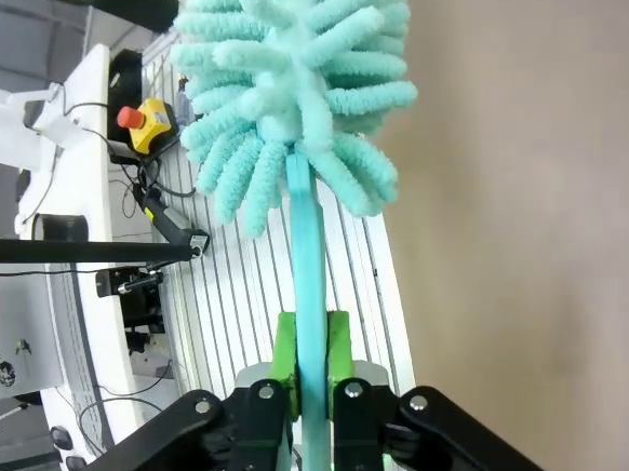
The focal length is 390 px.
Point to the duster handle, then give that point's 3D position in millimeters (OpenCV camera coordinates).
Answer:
(308, 259), at (-2, 7, 115)

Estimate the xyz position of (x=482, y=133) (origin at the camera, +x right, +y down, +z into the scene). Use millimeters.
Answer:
(130, -79, 277)

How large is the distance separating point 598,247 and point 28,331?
3.189 ft

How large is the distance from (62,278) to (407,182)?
0.740m

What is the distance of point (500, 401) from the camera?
26.0 cm

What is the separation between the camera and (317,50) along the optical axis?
0.098 meters

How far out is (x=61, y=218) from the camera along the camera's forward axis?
0.629m

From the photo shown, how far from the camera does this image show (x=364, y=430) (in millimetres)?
85

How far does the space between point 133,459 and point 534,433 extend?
290 millimetres

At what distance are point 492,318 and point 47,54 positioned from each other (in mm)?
3791

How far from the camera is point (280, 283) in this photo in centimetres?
54.6

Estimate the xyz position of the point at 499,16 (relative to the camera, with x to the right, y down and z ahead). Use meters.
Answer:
(0.155, -0.182, 0.264)

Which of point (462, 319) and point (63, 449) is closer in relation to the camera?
point (462, 319)

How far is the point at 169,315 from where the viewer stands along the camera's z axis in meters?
0.670

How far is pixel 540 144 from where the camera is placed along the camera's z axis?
0.826 ft

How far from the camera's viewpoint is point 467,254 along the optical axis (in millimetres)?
281

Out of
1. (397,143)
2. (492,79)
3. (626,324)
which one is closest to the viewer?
(626,324)

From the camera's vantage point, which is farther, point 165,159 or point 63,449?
point 63,449
